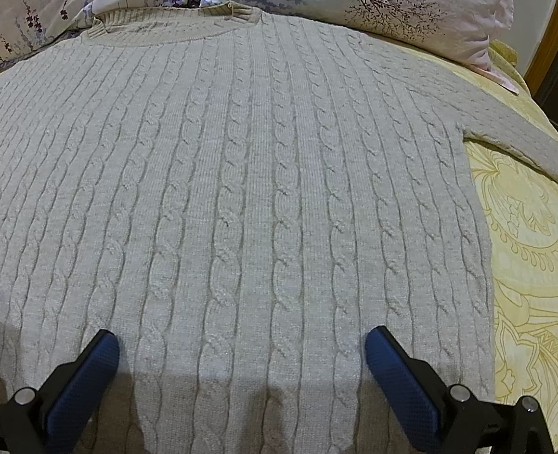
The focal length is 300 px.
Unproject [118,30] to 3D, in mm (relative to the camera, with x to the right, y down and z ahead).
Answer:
(-179, -241, 256)

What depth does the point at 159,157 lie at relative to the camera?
0.158 m

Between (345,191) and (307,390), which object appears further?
(345,191)

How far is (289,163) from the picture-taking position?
0.537 ft

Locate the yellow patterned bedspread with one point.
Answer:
(548, 284)

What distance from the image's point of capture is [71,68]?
215mm

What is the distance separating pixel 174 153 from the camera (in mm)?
160

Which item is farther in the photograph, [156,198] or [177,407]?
[156,198]

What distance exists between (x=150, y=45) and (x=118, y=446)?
31.9 cm

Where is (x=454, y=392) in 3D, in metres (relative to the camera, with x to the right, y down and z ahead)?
(0.055, 0.048, 0.068)

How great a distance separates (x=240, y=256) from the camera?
132 millimetres

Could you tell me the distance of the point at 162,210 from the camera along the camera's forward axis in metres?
0.140

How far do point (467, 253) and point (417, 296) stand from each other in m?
0.049

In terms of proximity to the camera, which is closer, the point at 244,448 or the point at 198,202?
the point at 244,448

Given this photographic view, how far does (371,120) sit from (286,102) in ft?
0.199

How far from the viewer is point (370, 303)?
0.127 meters

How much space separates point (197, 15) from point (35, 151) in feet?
0.788

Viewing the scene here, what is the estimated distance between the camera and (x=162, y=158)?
158 mm
